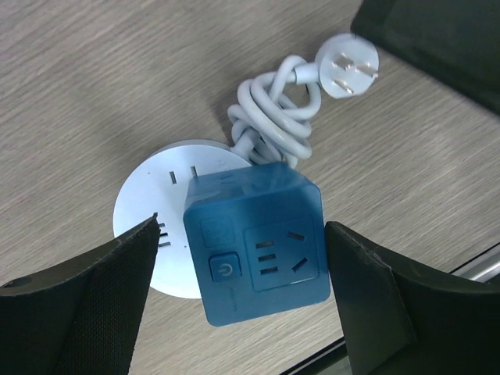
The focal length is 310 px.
Operator: From the viewpoint of someone looking back toward the camera, is the white round socket disc near (155, 187) on their left or right?
Robot: right
Operator: Would pulling the white round socket disc near (155, 187) toward the blue cube plug near (254, 218) mean dragging it to the right in the image?
Robot: yes
